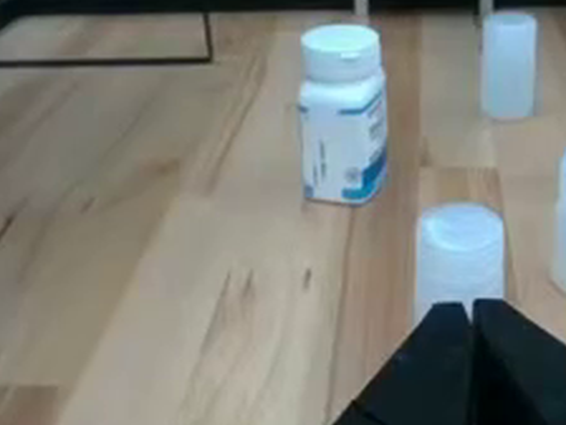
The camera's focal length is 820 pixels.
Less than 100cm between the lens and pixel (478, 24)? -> yes
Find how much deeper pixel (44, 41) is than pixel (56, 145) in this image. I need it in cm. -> 17.4
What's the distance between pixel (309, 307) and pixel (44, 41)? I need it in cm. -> 43.3
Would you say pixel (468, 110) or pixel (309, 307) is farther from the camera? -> pixel (468, 110)
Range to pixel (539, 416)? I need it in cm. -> 7.0
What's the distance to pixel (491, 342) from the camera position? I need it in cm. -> 8.9
